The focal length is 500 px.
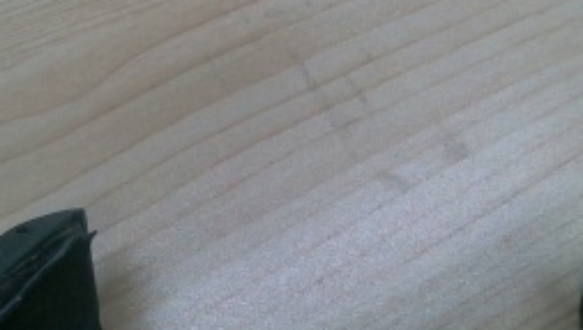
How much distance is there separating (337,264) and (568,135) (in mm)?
62

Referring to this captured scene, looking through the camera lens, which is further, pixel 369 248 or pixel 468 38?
pixel 468 38

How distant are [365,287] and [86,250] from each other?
5.3 cm

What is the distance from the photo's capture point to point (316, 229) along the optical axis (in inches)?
4.13

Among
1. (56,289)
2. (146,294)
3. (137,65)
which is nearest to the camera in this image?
(56,289)

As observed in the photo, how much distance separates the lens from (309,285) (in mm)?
100

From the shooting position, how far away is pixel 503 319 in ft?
0.316

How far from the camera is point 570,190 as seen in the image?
4.29 inches

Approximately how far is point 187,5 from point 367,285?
85 millimetres

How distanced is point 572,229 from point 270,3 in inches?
3.55

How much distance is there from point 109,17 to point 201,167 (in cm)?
5.2

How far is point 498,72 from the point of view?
12.4 cm

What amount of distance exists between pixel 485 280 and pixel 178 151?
71 millimetres

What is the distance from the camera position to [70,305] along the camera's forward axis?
0.250ft

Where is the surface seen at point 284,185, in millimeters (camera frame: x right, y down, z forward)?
(-2, 5, 110)

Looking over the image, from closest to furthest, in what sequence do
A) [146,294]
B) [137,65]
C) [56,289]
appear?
[56,289]
[146,294]
[137,65]

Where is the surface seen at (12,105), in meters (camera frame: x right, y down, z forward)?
(-0.067, -0.014, 0.120)

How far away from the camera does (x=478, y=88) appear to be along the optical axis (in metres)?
0.121

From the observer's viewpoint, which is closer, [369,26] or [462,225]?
[462,225]

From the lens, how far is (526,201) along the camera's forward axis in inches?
4.24

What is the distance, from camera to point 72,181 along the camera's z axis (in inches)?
4.35

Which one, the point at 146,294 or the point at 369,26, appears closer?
the point at 146,294

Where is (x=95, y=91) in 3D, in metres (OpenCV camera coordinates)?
(-0.047, -0.018, 0.121)
